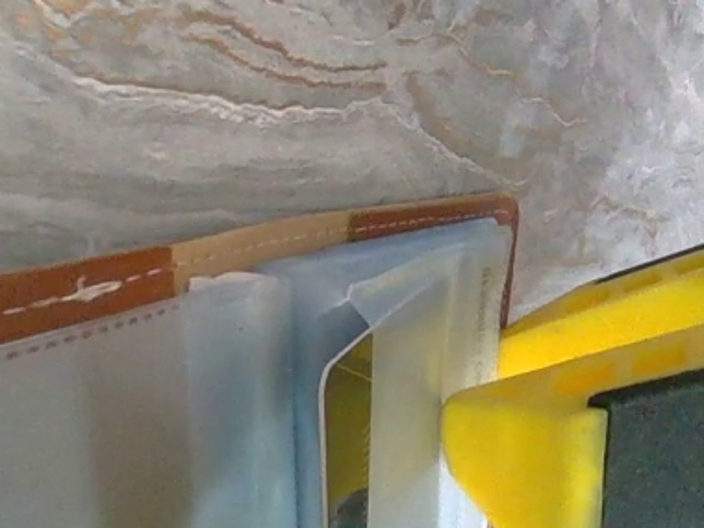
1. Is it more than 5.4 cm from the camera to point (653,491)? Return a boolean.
True
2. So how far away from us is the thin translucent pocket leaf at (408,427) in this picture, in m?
0.128 m.
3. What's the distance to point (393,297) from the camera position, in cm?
12.0 cm.
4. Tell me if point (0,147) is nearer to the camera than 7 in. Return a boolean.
True
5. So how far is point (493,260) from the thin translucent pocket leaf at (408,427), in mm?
42 mm.
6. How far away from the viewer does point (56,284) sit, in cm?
8.5 cm.
